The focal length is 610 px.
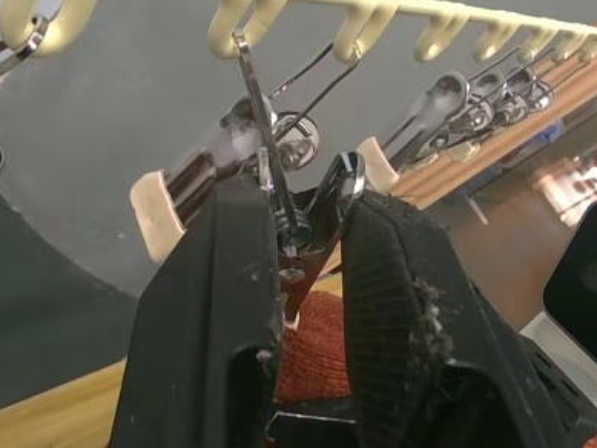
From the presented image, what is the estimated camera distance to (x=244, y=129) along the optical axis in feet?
0.388

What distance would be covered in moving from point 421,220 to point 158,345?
0.134ft

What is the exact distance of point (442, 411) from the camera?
69 mm

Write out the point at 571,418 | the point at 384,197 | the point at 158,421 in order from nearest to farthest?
the point at 158,421 → the point at 384,197 → the point at 571,418

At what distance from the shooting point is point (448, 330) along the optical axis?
7.0cm

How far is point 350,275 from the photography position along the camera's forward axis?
93 mm

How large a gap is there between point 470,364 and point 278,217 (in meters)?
0.046

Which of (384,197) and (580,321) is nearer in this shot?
(384,197)

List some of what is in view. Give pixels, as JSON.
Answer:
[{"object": "clip", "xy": [264, 144]}]

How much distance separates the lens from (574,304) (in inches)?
6.70

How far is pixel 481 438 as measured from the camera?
0.068 m

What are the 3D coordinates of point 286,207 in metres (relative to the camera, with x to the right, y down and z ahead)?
(-0.002, -0.003, 0.105)

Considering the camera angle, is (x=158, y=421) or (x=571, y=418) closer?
(x=158, y=421)

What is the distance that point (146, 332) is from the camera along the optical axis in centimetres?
6.9

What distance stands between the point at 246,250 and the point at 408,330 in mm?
22

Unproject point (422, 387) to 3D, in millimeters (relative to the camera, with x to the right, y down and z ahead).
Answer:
(13, 18, 68)

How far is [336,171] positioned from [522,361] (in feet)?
0.161

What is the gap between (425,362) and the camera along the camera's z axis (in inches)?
2.69
